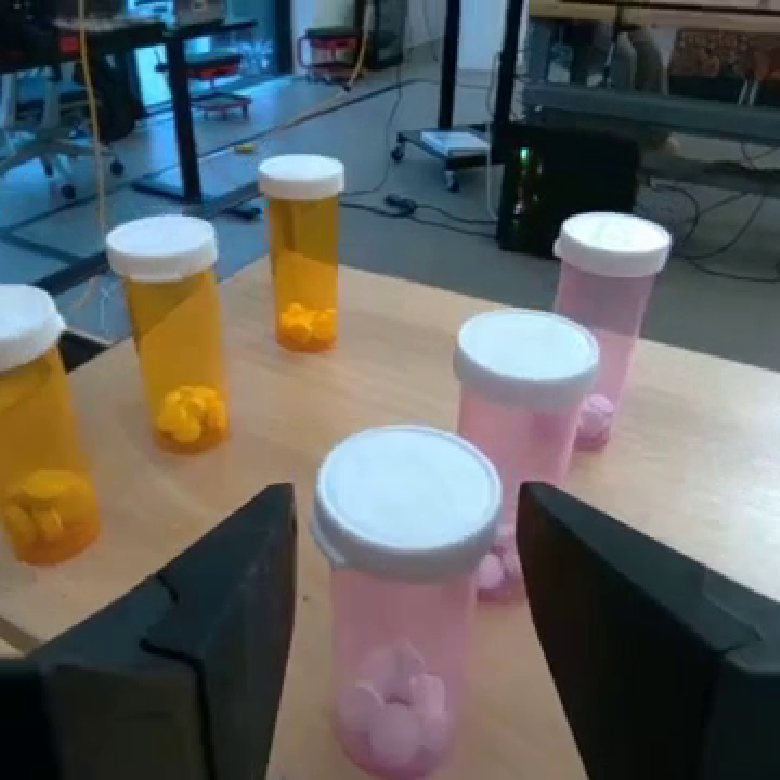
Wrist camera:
> In standard image coordinates, where y grows downward, which of the pink medicine bottle at (523, 354) or the white cap at (408, 497) has the smaller y value?
The pink medicine bottle
> Sorting by position in the frame with the highest in the image listed first, which of the pink medicine bottle at (523, 354) or the white cap at (408, 497) comes first?
The pink medicine bottle
